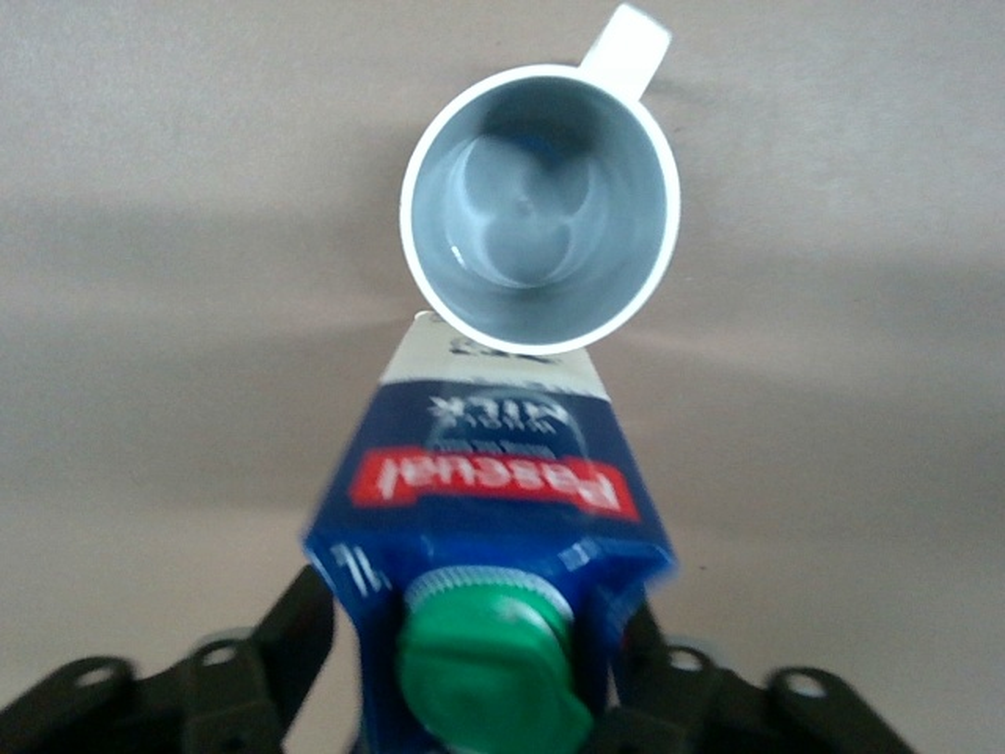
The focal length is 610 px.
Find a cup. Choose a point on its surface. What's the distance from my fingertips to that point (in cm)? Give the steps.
Where the fingertips would meet: pixel (469, 613), depth ≈ 16.4 cm
Cup: pixel (542, 187), depth ≈ 26.1 cm
Forward = object depth - fingertip depth = 26.1 - 16.4 = 9.7 cm
Right of the fingertips ≈ 2.5 cm
Down from the fingertips ≈ -14.6 cm
Straight-line distance = √(forward² + right² + down²) = √(9.7² + 2.5² + (-14.6)²) = 17.7 cm
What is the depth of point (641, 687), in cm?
10.3
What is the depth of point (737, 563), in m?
0.323
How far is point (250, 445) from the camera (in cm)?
30.1
